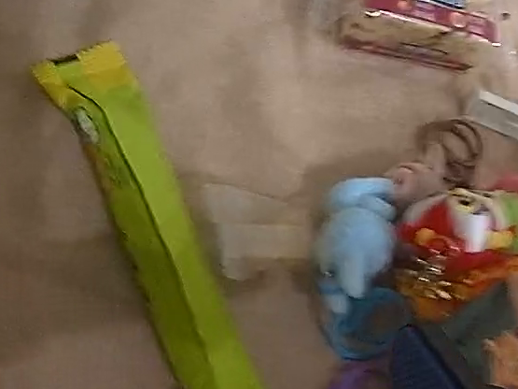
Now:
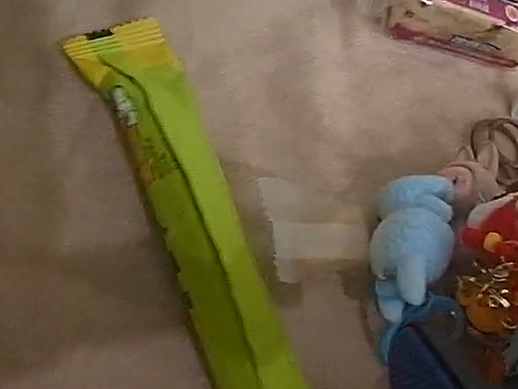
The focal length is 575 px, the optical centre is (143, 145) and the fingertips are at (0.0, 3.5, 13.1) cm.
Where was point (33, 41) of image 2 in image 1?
[6, 67]
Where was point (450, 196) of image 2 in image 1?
[392, 196]
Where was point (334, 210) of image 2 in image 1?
[281, 213]
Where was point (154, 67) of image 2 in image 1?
[114, 88]
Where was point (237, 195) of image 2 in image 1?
[190, 202]
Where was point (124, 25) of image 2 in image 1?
[88, 50]
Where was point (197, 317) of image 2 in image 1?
[155, 312]
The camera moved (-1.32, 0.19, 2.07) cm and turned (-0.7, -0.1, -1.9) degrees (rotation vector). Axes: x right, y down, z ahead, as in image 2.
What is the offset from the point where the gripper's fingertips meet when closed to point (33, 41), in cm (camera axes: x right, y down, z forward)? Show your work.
In image 1: (6, 67)
Lens distortion: too large to triangulate
Depth by eye: about 20.4 cm
Right of the camera = (x - centre x) * depth / focal length = (33 - 143) * 20.4 / 575 = -3.9 cm
Down from the camera = (y - centre y) * depth / focal length = (41 - 145) * 20.4 / 575 = -3.7 cm
From the fingertips = (right, down, depth) - fingertips = (-3.9, -3.7, 20.4) - (0.0, 3.5, 13.1) = (-3.9, -7.2, 7.3) cm
Is that point where the fingertips would close? no
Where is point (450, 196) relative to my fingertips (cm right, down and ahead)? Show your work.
In image 1: (392, 196)
Lens distortion: too large to triangulate
Depth by eye: about 17.3 cm
Right of the camera: about 10.3 cm
Down from the camera: about 1.7 cm
From the fingertips = (right, down, depth) - fingertips = (10.3, 1.7, 17.3) - (0.0, 3.5, 13.1) = (10.3, -1.8, 4.2) cm
Is that point where the fingertips would close? no
